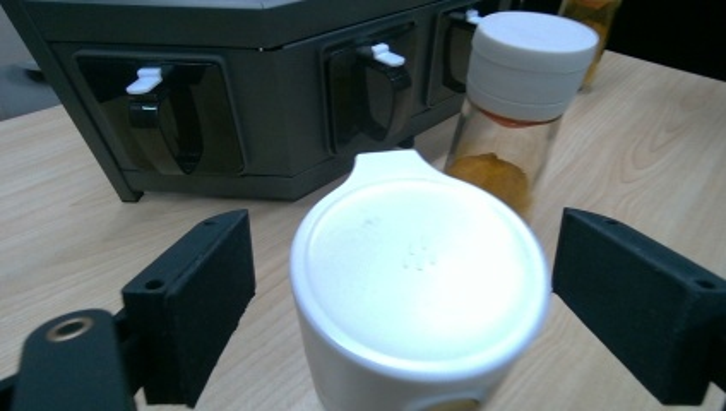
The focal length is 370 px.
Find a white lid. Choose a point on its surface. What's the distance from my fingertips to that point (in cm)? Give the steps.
Where the fingertips would meet: at (394, 231), depth: about 11.4 cm
White lid: at (533, 47), depth: about 19.2 cm
Ahead = object depth - fingertip depth = 19.2 - 11.4 = 7.8 cm
Right of the fingertips: about 7.9 cm
Down from the fingertips: about -9.0 cm
Straight-line distance = sqrt(ahead^2 + right^2 + down^2) = sqrt(7.8^2 + 7.9^2 + (-9.0)^2) = 14.3 cm
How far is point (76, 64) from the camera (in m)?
0.23
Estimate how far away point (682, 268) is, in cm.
7.1
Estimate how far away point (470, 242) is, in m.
0.11
